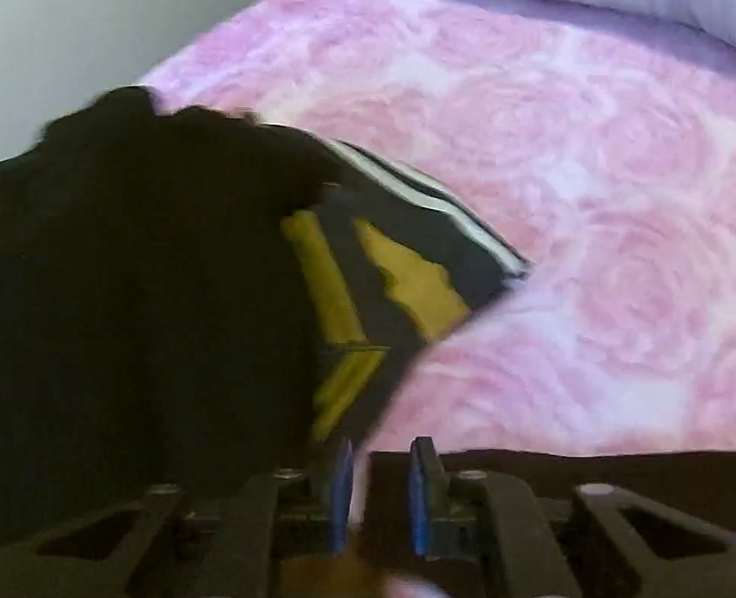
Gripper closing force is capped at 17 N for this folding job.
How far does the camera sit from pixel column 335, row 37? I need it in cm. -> about 51.3 centimetres
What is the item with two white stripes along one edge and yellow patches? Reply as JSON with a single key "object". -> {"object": "black garment"}
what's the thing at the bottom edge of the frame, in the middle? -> the robot's gripper
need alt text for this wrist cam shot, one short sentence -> A robot gripper faces a black garment with yellow and white details on a pink floral bedspread.
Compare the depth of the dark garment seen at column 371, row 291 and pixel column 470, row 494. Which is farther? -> the dark garment seen at column 371, row 291
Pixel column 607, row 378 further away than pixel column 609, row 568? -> yes
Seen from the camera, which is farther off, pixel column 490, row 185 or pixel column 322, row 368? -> pixel column 490, row 185
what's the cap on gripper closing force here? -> The gripper closing force is capped at 17 N.
